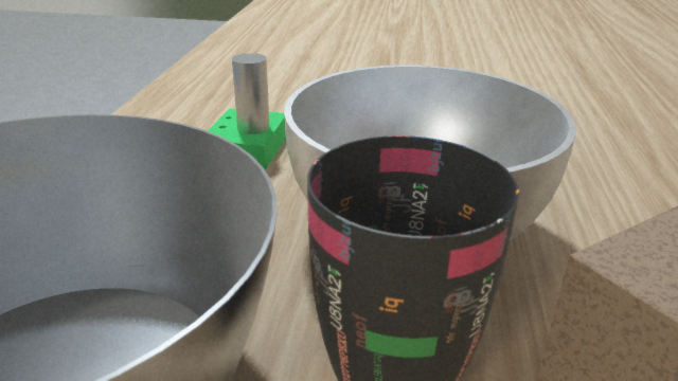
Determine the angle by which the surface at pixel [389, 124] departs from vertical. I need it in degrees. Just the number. 20
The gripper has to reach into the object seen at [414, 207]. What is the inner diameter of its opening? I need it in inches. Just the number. 3
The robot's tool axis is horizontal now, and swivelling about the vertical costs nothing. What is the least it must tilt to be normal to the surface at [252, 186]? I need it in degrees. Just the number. 10
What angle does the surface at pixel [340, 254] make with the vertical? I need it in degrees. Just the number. 1
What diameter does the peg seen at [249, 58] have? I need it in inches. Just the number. 1
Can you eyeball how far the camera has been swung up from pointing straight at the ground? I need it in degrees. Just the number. 60
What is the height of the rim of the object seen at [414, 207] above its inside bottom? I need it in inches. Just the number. 4
